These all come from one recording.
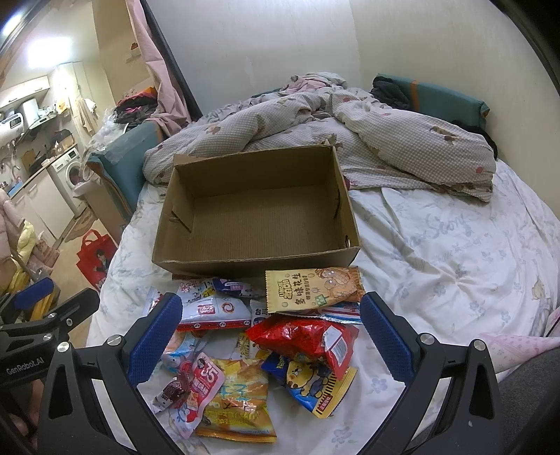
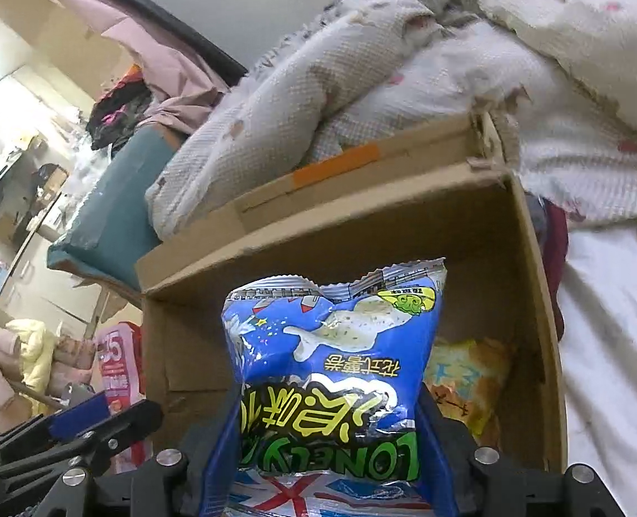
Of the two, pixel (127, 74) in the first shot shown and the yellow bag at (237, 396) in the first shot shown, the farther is pixel (127, 74) in the first shot shown.
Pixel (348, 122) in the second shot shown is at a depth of 43.3 centimeters.
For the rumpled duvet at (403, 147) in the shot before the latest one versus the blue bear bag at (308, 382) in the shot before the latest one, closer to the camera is the blue bear bag.
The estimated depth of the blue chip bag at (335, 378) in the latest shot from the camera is 9.7 centimeters.
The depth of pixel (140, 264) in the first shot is 39.6 centimeters.
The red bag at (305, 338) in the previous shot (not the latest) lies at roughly 18.2 centimeters from the camera.
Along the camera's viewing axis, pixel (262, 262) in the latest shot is 22.0 centimeters out.
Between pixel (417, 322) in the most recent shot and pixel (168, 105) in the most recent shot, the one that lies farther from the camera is pixel (168, 105) in the most recent shot.
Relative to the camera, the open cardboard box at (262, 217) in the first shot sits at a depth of 39.0 centimeters.
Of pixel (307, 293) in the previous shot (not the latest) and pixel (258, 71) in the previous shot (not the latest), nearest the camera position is pixel (307, 293) in the previous shot (not the latest).
